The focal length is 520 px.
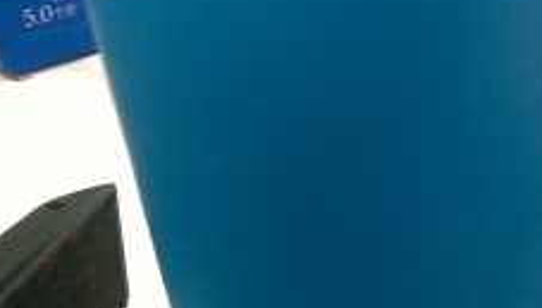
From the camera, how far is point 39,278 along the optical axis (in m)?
0.068

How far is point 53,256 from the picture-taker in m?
0.072

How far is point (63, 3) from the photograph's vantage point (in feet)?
1.100

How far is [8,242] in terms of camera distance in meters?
0.073

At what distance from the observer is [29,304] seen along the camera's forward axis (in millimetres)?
66

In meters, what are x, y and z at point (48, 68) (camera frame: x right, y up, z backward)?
(-0.142, 0.055, -0.348)

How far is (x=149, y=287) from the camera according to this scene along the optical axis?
0.156m

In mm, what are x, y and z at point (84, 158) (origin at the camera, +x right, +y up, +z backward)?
(-80, -2, -232)

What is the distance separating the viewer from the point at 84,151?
238mm

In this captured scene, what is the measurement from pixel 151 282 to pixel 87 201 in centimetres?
7.9

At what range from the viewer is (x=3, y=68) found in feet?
1.090

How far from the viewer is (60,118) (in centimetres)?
27.3

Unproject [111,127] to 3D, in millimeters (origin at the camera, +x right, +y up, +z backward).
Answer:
(-76, 12, -257)
